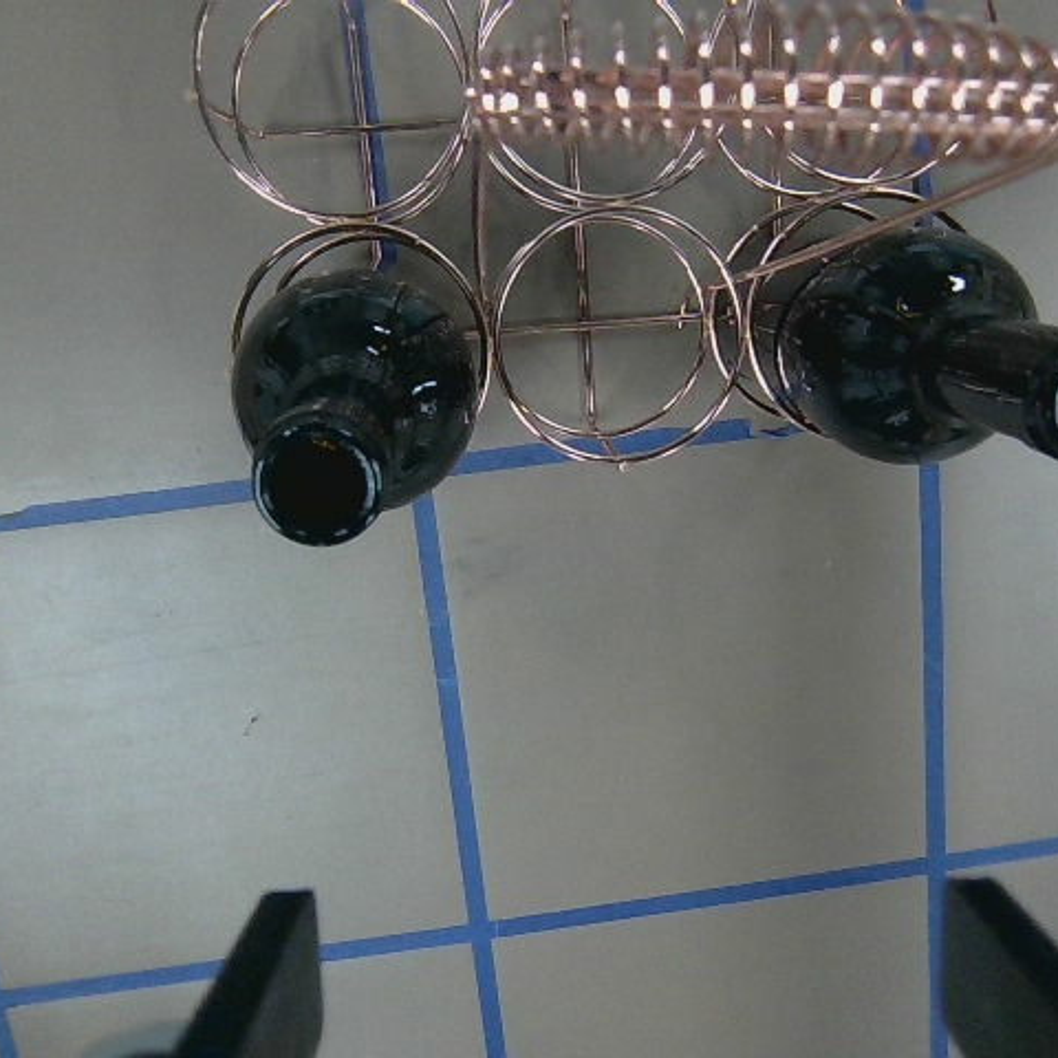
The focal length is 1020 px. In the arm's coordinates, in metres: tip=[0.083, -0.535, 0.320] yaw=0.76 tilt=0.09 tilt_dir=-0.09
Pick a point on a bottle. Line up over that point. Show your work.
Bottle: at (353, 369)
Where the gripper would land: (531, 543)
Gap right in the picture ≈ -0.052 m
Gap up in the picture ≈ 0.083 m
Picture right, in the arm's axes = (cos(yaw), sin(yaw)) = (cos(0.76), sin(0.76)) = (0.725, 0.689)
Picture up, in the arm's axes = (-sin(yaw), cos(yaw)) = (-0.689, 0.725)
Move = gap right × picture right + gap up × picture up = -0.052 × (0.725, 0.689) + 0.083 × (-0.689, 0.725) = (-0.095, 0.024) m
Goal = tip + move = (0.083, -0.535) + (-0.095, 0.024) = (-0.012, -0.511) m
Distance to move = √((-0.095)² + 0.024²) = 0.098 m
Lined up to begin with (within 0.02 m)? 0.098 ≥ 0.02, so no
